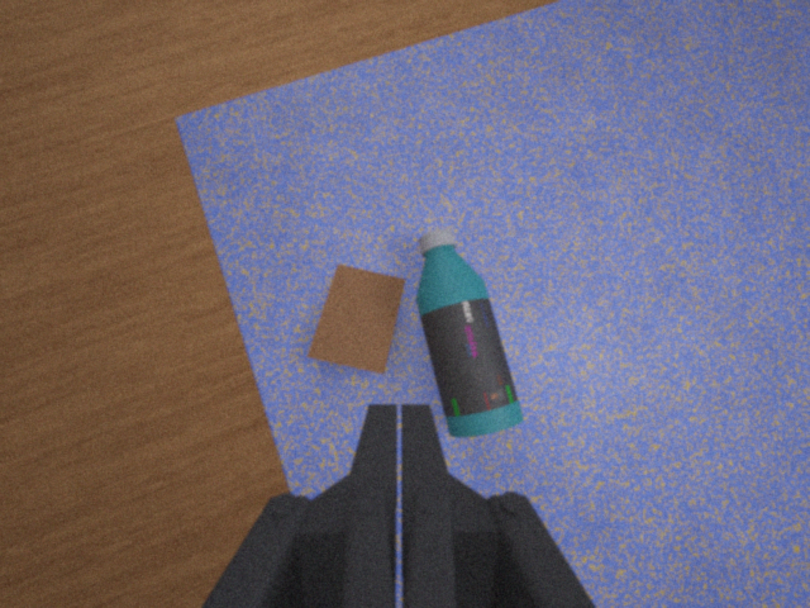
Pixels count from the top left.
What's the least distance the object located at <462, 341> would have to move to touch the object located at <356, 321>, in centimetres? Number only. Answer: 1.8
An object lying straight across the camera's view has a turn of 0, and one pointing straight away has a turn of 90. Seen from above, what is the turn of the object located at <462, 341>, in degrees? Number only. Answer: 77
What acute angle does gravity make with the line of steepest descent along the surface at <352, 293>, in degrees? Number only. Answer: 77
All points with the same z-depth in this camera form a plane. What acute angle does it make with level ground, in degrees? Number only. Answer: 11
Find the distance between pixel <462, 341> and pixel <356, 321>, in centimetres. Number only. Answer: 9.7
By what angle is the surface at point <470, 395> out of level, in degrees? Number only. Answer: 22
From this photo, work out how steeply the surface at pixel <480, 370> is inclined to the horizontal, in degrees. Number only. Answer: 1
